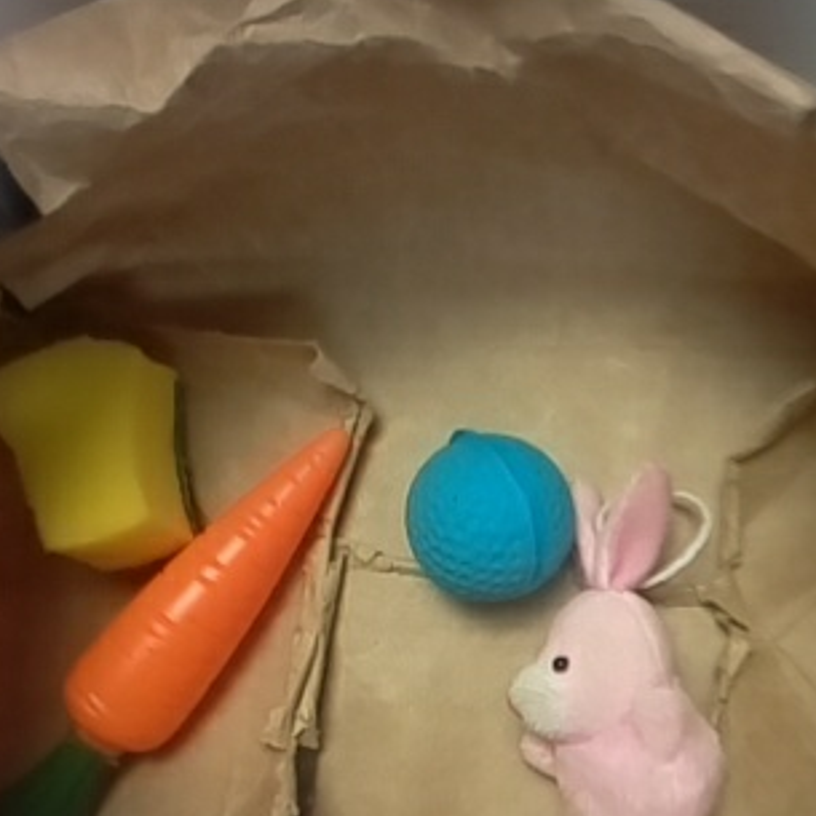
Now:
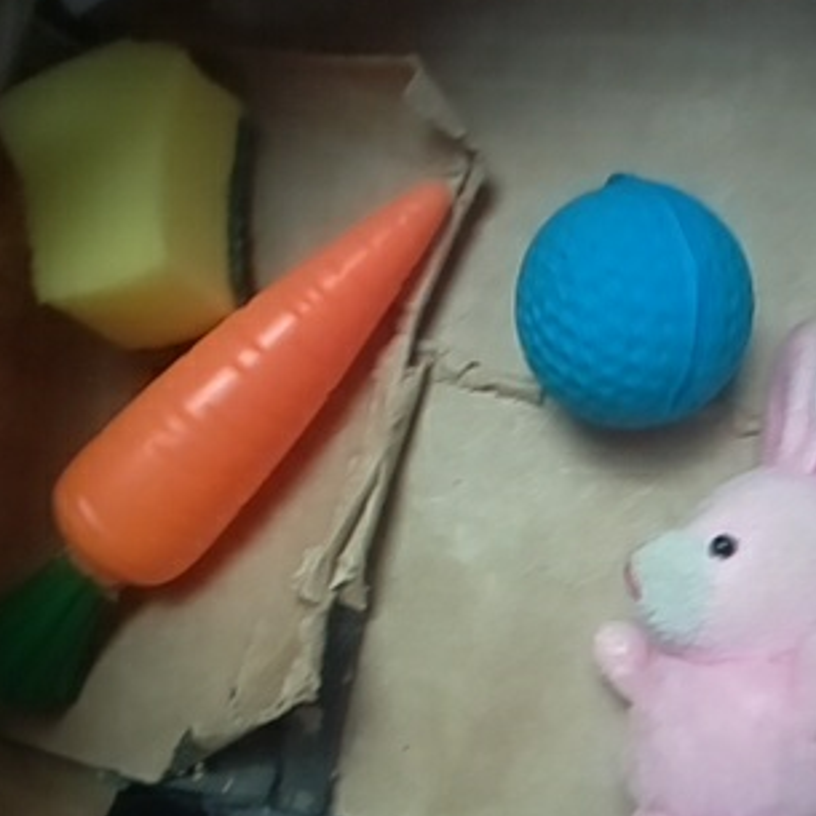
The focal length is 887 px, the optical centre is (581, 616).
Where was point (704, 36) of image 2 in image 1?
[523, 300]
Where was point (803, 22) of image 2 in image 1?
[593, 287]
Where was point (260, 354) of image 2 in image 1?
[220, 569]
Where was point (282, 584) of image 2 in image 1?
[252, 737]
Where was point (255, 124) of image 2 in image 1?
[184, 382]
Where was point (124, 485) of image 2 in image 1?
[124, 681]
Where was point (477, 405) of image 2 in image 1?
[385, 583]
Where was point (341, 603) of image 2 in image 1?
[301, 746]
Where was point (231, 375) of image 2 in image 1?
[199, 588]
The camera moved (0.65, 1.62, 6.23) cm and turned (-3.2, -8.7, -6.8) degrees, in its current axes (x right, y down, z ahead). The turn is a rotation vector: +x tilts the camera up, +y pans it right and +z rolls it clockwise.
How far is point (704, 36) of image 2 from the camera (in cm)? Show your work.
Match in image 1: (523, 300)
Lens distortion: too large to triangulate
Depth by eye ≈ 16.5 cm
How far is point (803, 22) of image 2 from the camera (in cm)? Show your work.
Match in image 1: (593, 287)
Lens distortion: too large to triangulate
Depth by eye ≈ 16.1 cm
